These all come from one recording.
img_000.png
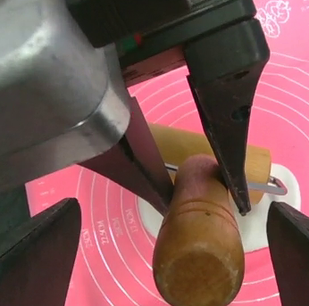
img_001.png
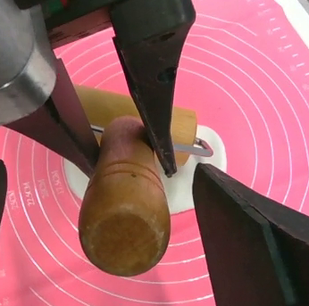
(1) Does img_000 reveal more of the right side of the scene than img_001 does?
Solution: No.
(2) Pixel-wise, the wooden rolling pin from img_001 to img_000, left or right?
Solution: Right.
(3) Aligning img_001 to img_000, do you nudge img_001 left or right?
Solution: Right.
